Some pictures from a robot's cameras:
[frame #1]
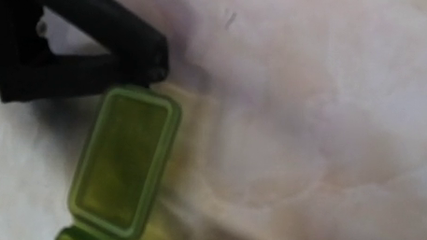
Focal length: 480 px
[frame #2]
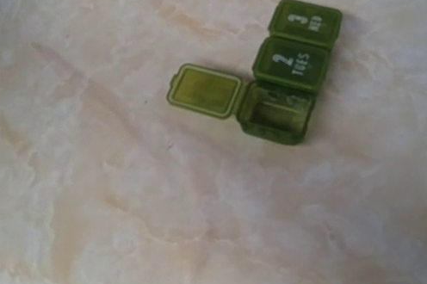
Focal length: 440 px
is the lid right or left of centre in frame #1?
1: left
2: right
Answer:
1
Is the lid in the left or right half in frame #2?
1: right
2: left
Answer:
1
